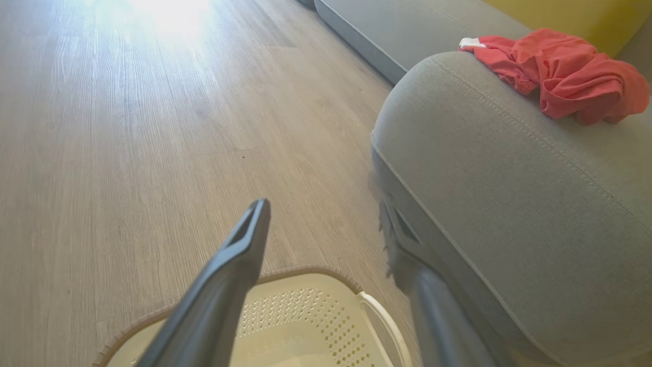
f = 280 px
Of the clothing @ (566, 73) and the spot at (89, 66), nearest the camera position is the clothing @ (566, 73).
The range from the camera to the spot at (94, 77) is 28.3 inches.
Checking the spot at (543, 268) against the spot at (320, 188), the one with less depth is the spot at (543, 268).
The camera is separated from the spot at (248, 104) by 32.2 inches.
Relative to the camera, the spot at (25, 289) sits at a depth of 15.3 inches.
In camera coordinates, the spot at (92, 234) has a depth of 18.3 inches.
